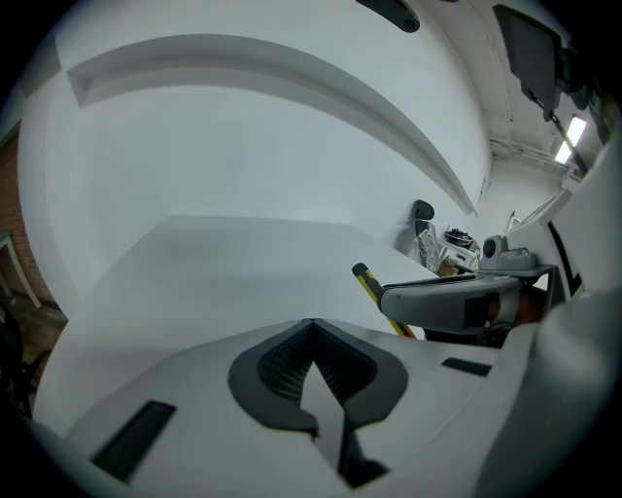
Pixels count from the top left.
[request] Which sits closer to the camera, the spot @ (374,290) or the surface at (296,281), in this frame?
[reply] the spot @ (374,290)
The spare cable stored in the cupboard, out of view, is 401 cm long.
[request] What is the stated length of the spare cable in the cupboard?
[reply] 401 cm
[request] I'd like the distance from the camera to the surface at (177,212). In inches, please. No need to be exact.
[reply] 20 inches
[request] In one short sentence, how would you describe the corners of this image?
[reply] The corners are dark because of the circular fisheye view.
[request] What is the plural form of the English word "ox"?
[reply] Oxen
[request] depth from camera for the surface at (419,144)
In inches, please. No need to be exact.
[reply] 32 inches
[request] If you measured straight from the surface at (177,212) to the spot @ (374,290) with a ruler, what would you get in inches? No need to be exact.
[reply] 30 inches
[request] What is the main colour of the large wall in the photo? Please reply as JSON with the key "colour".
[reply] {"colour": "white"}
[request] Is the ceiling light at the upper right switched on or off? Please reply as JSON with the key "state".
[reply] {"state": "on"}
